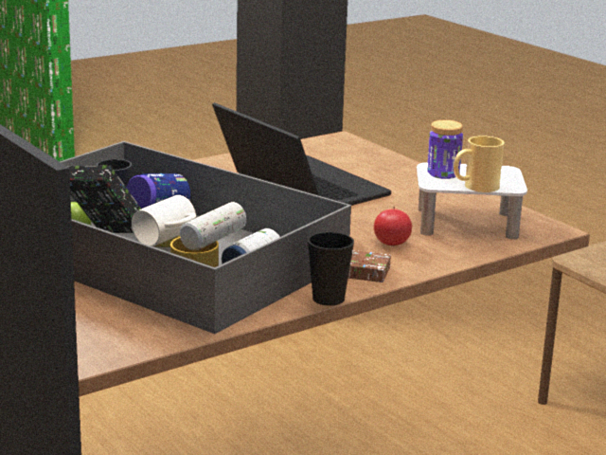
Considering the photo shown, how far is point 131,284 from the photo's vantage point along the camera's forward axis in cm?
218.7

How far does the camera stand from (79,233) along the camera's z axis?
7.325ft

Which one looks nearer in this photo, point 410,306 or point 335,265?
point 335,265

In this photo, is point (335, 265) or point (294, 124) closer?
point (335, 265)

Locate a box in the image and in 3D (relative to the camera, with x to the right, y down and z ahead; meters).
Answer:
[369,266], at (0.125, 0.074, 2.313)

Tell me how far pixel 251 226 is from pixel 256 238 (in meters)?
0.203

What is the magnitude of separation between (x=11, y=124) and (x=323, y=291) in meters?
3.908

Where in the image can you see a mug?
(162,220)

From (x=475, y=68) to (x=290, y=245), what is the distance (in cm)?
527.7

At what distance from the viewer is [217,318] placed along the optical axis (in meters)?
2.088

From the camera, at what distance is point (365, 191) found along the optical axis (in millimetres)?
2744

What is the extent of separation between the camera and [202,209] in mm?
2586

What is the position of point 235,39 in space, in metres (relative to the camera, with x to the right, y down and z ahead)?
(-0.429, -1.192, 7.821)

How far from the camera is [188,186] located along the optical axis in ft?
8.307

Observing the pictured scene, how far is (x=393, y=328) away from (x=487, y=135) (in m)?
2.255

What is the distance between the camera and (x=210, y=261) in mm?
2232

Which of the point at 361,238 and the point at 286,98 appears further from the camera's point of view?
the point at 286,98

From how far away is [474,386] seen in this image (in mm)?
3693

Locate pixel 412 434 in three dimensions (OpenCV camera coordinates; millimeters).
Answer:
(304, 574, 3425)
